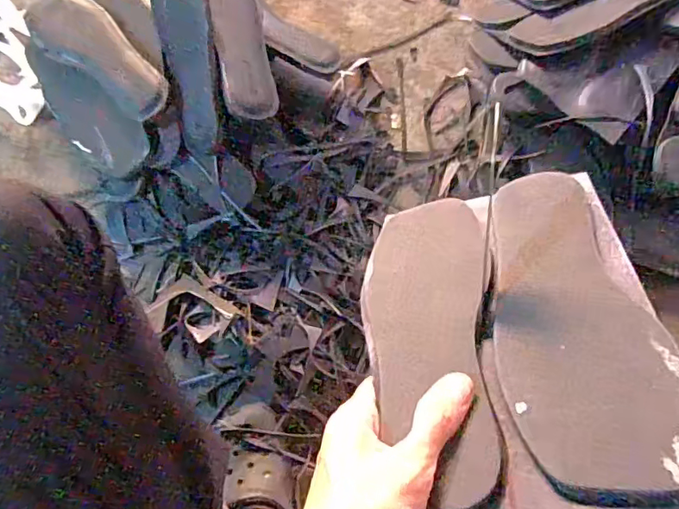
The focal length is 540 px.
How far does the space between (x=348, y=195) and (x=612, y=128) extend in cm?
35.0

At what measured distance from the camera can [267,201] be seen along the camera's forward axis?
2.281 feet

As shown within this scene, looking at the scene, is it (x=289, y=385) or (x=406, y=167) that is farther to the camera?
(x=406, y=167)

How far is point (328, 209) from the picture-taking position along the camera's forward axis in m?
0.724

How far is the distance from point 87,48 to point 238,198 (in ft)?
0.930

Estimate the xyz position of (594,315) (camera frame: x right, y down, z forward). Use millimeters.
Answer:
(151, 36, 327)

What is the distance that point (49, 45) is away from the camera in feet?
2.279

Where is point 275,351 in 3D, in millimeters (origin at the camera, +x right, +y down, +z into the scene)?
(-79, 118, 647)

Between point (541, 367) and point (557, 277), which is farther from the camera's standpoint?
point (557, 277)

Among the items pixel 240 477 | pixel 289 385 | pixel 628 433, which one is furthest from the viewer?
pixel 289 385

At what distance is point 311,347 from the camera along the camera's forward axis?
0.651 metres

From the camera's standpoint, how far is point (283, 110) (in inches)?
28.47

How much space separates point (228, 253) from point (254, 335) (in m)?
0.114

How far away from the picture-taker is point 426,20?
849 mm

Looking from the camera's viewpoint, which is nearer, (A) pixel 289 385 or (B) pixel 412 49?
(A) pixel 289 385

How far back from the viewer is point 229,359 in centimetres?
63.3

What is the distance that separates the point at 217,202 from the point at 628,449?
0.528 meters

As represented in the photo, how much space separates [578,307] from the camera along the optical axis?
1.100 feet

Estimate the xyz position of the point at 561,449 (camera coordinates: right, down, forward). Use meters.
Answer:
(0.115, 0.102, 0.285)

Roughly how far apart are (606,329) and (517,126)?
49.1 centimetres

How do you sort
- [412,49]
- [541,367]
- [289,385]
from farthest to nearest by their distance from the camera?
[412,49]
[289,385]
[541,367]

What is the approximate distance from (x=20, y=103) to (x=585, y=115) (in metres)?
0.758

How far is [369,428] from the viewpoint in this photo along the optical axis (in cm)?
30.8
